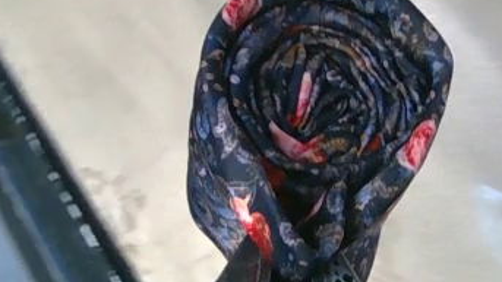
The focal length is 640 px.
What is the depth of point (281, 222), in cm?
11.8
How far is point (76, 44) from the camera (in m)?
0.433
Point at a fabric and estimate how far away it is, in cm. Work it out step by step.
Location: (325, 72)
Endpoints: (198, 73), (413, 177)
Span in pixels = sqrt((413 - 198)**2 + (177 - 73)**2) = 239 px
Real span ~ 4.9 cm
Distance = focal length * real span / span in pixels = 640 * 4.9 / 239 = 13.1 cm
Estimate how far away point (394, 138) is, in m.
0.132
